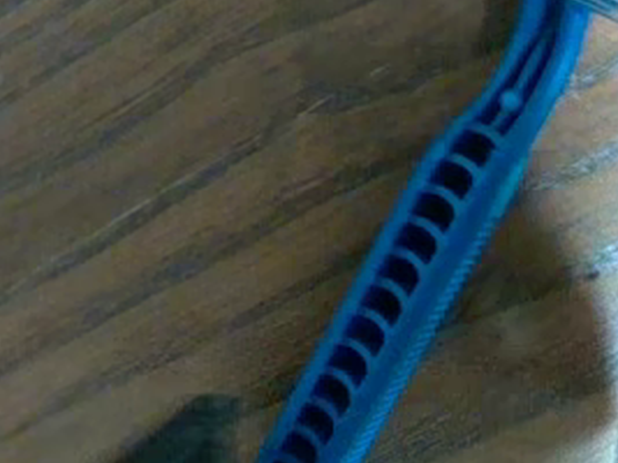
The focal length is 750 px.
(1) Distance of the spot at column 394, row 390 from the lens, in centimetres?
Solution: It's about 10 cm away.
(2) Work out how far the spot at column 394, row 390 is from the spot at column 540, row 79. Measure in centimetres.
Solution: It's about 5 cm.
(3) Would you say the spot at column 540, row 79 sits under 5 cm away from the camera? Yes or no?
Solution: No.
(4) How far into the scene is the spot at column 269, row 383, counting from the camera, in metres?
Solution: 0.11 m, roughly.
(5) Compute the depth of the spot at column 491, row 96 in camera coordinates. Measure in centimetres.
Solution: It's about 9 cm away.
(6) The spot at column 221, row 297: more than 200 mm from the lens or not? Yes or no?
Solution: No.
